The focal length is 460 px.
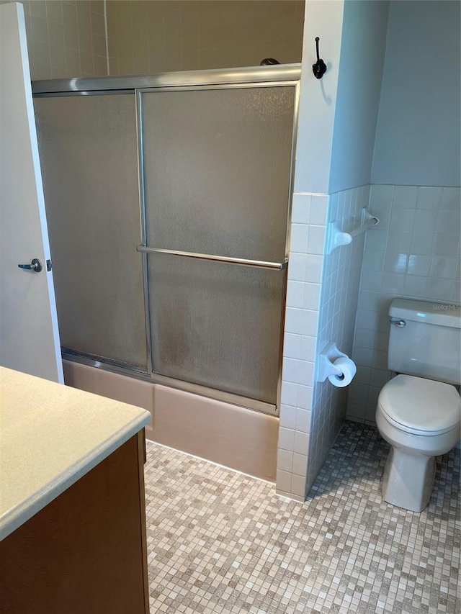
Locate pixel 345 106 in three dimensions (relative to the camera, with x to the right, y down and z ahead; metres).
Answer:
(0.40, -0.69, 1.59)

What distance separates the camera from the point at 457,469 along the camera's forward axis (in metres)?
2.18

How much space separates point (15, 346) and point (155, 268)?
858 mm

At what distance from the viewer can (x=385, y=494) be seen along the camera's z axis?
77.6 inches

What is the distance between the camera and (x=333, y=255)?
178 cm

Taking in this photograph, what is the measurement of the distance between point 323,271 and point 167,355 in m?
0.91

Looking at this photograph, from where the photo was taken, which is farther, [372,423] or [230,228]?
[372,423]

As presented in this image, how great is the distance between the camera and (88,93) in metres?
2.01

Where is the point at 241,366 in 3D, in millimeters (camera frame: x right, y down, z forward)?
(49, 258, 2018)

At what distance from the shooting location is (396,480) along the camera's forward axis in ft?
6.32

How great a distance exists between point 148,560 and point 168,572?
92mm

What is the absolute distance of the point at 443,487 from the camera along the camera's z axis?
206 centimetres

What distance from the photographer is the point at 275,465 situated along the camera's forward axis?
80.0 inches

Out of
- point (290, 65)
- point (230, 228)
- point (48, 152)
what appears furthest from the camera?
point (48, 152)

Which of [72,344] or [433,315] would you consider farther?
[72,344]

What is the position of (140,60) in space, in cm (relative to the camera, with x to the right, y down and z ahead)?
(-52, -142, 267)

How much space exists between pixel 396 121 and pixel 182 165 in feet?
3.30

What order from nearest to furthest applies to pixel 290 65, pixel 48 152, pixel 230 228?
pixel 290 65 → pixel 230 228 → pixel 48 152

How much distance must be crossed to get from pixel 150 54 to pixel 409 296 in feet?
6.43

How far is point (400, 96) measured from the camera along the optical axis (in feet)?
6.76

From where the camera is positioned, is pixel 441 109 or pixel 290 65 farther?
pixel 441 109

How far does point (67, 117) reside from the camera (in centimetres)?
211

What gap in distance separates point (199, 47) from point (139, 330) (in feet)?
5.12
